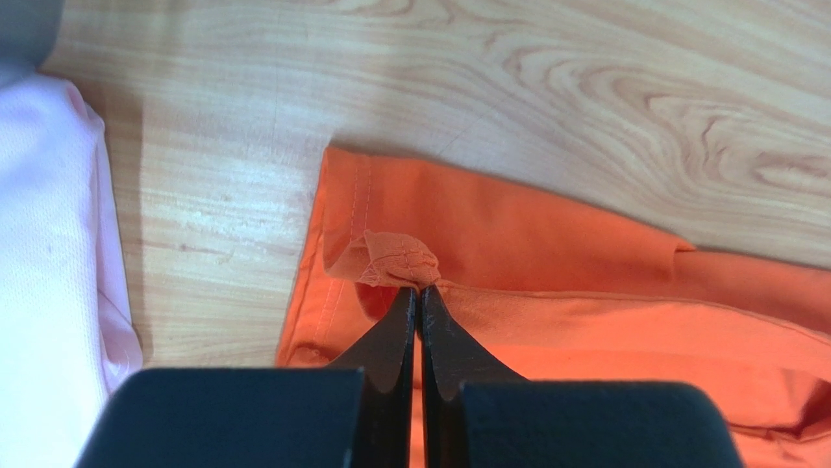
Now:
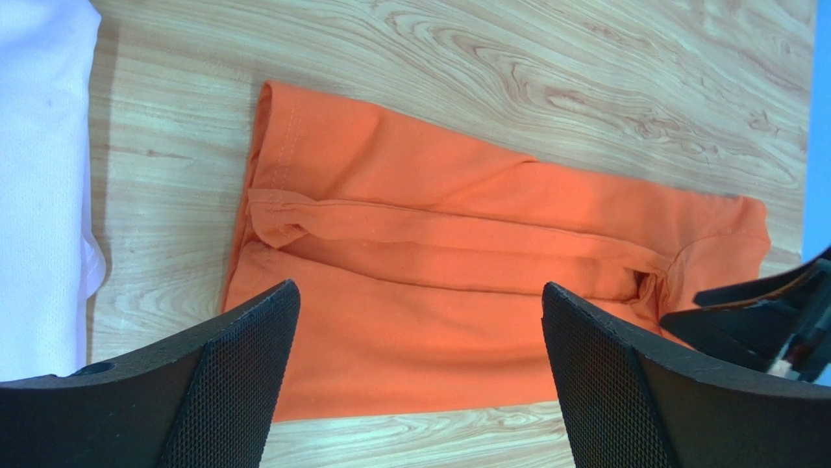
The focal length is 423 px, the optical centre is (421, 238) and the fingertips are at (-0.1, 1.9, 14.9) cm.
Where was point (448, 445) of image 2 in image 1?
out of view
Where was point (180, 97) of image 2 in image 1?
[214, 186]
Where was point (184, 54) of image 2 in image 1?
[220, 135]
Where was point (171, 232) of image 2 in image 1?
[207, 324]
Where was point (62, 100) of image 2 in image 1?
[61, 245]
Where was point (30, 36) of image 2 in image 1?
[25, 169]
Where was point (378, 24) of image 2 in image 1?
[490, 71]
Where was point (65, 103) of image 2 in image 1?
[65, 248]
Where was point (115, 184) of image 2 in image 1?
[150, 278]
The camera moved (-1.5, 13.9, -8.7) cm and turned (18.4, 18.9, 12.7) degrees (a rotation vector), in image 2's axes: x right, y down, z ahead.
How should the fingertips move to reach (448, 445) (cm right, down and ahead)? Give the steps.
Same point in image 1: out of view, so can't triangulate
Estimated depth ≈ 32.6 cm
Right of the camera = (x - centre x) · depth / focal length = (448 - 421) · 32.6 / 423 = 2.1 cm
Down from the camera = (y - centre y) · depth / focal length = (445 - 238) · 32.6 / 423 = 16.0 cm
Offset = (right, down, depth) - fingertips = (2.1, 16.0, 32.6) - (-0.1, 1.9, 14.9) = (2.2, 14.1, 17.7) cm
Between the fingers? no
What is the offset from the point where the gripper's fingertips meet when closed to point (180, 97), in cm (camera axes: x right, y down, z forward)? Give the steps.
Same point in image 1: (214, 186)
Lens distortion: small
Without the rotation = (214, 186) rotated by (-18.4, -18.9, -12.7) degrees = (-6, 410)
Shift in y = 410 - 97 = 313 px
Pixels from centre = 410 - 238 = 172 px
Depth = (focal length · move down - pixels from centre · move ahead) / shift = (423 · 13.9 - 172 · (-8.7)) / 313 = (5879.7 - (-1496.4)) / 313 = 7376.1 / 313 = 23.6 cm
Right of the camera ≈ -13.6 cm
Down from the camera ≈ -8.0 cm
Offset = (right, down, depth) - fingertips = (-13.6, -8.0, 23.6) - (-0.1, 1.9, 14.9) = (-13.5, -9.9, 8.7) cm
Between the fingers? no
